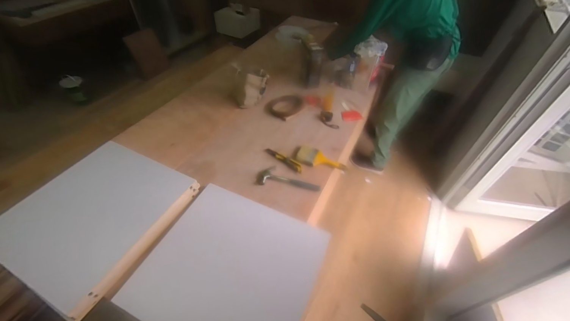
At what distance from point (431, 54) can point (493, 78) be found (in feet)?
1.660

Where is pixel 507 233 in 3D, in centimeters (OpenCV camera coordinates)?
(115.6, 38.0, 131.6)

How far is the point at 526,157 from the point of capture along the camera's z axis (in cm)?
136.9

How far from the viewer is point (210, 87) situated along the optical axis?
143.3cm

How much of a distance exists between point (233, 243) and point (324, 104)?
83.2cm

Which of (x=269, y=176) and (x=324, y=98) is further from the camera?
(x=324, y=98)

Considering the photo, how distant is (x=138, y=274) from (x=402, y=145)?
1756 mm

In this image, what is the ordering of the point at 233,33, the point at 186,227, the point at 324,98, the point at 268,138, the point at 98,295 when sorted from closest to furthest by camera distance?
the point at 98,295, the point at 186,227, the point at 268,138, the point at 324,98, the point at 233,33

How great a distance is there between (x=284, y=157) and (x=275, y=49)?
95.4 centimetres

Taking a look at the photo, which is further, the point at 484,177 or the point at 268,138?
the point at 484,177

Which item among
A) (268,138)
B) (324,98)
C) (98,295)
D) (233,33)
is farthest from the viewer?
(233,33)

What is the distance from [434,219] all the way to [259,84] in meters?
1.354

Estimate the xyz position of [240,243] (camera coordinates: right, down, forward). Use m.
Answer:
(-0.151, 0.279, 0.852)

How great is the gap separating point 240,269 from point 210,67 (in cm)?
180.3

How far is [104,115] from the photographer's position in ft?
5.477

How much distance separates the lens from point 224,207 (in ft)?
2.982

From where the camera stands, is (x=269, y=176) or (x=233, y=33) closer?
(x=269, y=176)

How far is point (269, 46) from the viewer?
176.1 cm

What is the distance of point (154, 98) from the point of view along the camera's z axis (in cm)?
177.4

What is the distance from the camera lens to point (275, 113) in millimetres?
1333

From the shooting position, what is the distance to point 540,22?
3.763ft

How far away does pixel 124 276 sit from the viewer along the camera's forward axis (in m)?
0.762

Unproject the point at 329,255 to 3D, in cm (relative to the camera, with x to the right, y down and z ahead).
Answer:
(24.1, 51.7, 137.2)
